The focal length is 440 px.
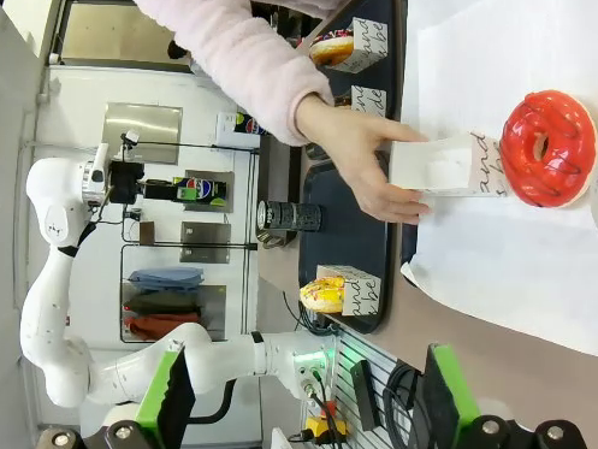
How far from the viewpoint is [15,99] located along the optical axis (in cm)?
350.6

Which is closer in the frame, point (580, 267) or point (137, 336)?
point (580, 267)

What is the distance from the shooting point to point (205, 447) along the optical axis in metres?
4.260

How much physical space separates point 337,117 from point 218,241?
417.6 cm

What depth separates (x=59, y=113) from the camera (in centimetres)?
410.2

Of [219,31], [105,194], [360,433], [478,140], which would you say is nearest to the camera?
[478,140]

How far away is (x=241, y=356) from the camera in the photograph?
41.78 inches

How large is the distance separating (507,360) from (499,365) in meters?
0.010

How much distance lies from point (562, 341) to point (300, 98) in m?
0.395

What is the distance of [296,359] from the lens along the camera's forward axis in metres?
1.075

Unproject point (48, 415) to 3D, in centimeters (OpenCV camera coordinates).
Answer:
(-270.7, 206.3, 385.2)

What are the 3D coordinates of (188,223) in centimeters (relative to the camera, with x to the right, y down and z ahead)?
(-115.8, -1.4, 446.6)

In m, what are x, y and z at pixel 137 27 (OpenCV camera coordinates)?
(-1.823, -2.248, 4.374)

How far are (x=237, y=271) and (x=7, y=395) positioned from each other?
2.746 meters

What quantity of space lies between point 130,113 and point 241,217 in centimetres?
164.3

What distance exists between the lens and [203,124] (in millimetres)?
4506

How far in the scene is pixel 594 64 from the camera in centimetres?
27.5

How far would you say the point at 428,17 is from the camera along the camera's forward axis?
469 millimetres

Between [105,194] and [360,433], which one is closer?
[105,194]

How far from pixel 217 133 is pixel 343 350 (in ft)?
12.705

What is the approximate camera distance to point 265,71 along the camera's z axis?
55.5 centimetres

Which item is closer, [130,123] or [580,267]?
[580,267]

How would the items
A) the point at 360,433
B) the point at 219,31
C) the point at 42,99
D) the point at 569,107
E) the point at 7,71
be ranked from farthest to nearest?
the point at 42,99 > the point at 7,71 > the point at 360,433 > the point at 219,31 > the point at 569,107
